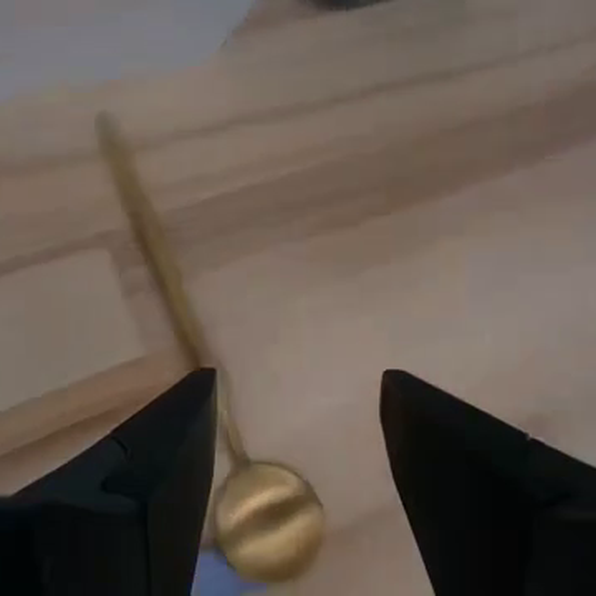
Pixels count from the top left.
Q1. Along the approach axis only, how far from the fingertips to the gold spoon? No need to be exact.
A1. 6 cm

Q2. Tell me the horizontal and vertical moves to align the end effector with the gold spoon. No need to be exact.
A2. left: 1 cm, down: 8 cm

